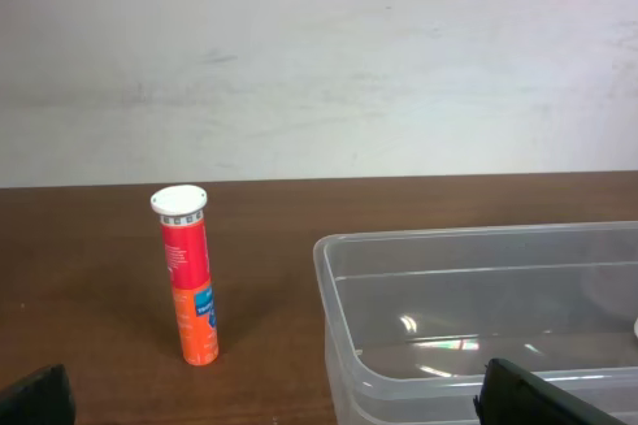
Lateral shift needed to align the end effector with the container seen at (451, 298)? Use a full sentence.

The left/right gap between the gripper fingers and the container seen at (451, 298) measures 13.2 cm right.

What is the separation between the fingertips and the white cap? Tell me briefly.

The white cap sits 18.8 cm from the gripper's fingertips.

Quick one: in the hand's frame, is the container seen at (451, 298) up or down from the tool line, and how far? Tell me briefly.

You'd move 11.4 cm down.

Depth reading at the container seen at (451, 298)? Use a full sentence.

The container seen at (451, 298) has a depth from the camera of 32.3 cm.

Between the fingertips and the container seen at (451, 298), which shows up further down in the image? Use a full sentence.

In the image, the fingertips appear further down.

